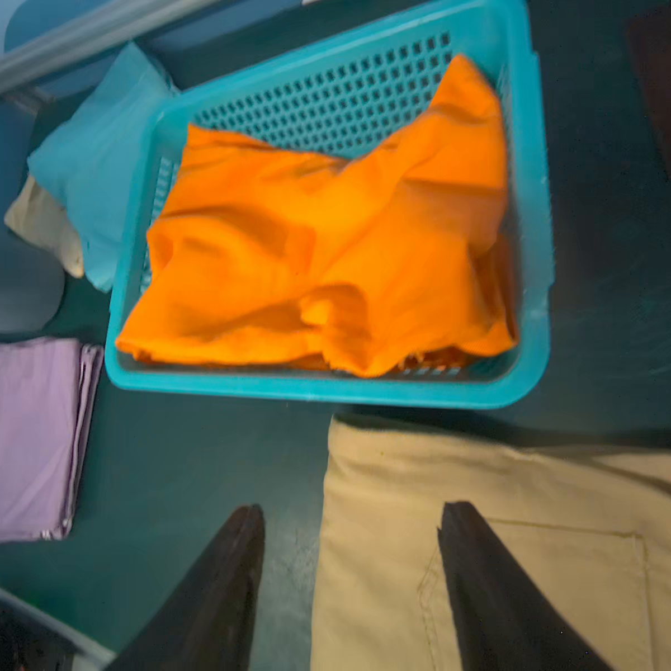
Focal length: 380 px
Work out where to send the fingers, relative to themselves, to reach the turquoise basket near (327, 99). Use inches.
You'd move 0.8 inches left, 4.2 inches up and 12.7 inches forward.

